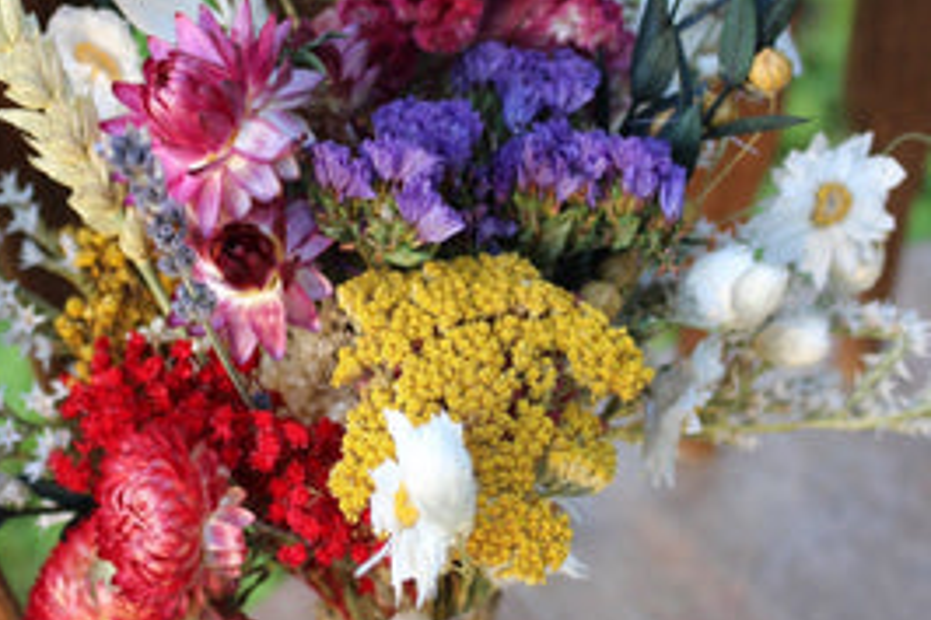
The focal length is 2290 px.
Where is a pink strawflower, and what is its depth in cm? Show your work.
Pixel: (222, 113)
Edge pixels: (215, 15), (222, 222)
Size in the image = sqrt((222 - 215)^2 + (222 - 15)^2) = 207 px
Physical size ≈ 3.7 cm
Distance = focal length * physical size / size in the image = 2290 * 3.7 / 207 = 40.9 cm
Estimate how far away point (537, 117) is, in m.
0.443
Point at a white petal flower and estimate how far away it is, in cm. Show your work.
Pixel: (425, 499)
Edge pixels: (418, 604), (432, 418)
Size in the image = sqrt((432 - 418)^2 + (604 - 418)^2) = 187 px
Physical size ≈ 3.3 cm
Distance = focal length * physical size / size in the image = 2290 * 3.3 / 187 = 40.4 cm
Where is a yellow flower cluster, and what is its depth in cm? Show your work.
Pixel: (488, 390)
Edge pixels: (376, 271), (575, 488)
Size in the image = sqrt((575 - 376)^2 + (488 - 271)^2) = 294 px
Physical size ≈ 5.4 cm
Distance = focal length * physical size / size in the image = 2290 * 5.4 / 294 = 42.1 cm
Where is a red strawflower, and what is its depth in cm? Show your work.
Pixel: (169, 520)
Edge pixels: (145, 429), (194, 604)
Size in the image = sqrt((194 - 145)^2 + (604 - 429)^2) = 182 px
Physical size ≈ 3.4 cm
Distance = focal length * physical size / size in the image = 2290 * 3.4 / 182 = 42.8 cm
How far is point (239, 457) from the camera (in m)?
0.443
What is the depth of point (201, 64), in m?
0.408
